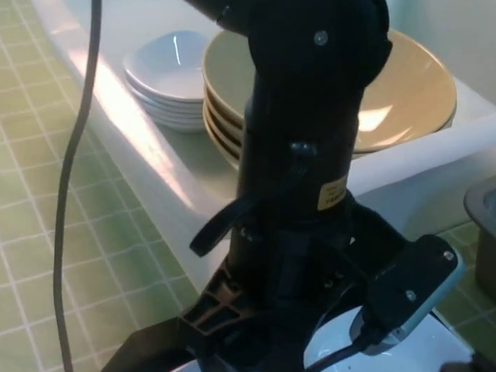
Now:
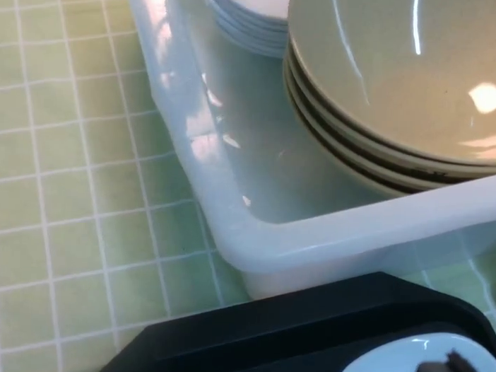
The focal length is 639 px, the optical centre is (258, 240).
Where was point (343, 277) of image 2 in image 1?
hidden
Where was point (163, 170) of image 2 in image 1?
[113, 226]
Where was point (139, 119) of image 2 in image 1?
[84, 191]
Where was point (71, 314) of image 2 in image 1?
[51, 348]
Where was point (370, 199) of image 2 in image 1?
hidden
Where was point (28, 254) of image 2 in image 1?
[2, 307]
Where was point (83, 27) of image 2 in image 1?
[20, 130]
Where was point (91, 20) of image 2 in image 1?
[26, 125]
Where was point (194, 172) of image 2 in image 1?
[155, 180]
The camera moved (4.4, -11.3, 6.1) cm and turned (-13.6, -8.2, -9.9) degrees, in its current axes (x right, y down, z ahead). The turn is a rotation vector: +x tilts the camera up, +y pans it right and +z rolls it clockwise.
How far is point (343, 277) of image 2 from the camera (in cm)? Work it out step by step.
Same point in image 1: hidden, so can't triangulate
Depth by eye ≈ 44.9 cm
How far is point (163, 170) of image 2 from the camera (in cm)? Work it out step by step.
Same point in image 1: (113, 226)
Lens distortion: small
Without the rotation = (113, 226) rotated by (13.6, 8.2, 9.9) degrees = (221, 55)
Parallax in y = 55 - 170 = -115 px
Pixels from centre = 55 - 240 = -185 px
Depth = (focal length · move down - pixels from centre · move ahead) / parallax = (639 · (-11.3) - (-185) · 6.1) / (-115) = (-7220.7 - (-1128.5)) / (-115) = -6092.2 / (-115) = 53.0 cm
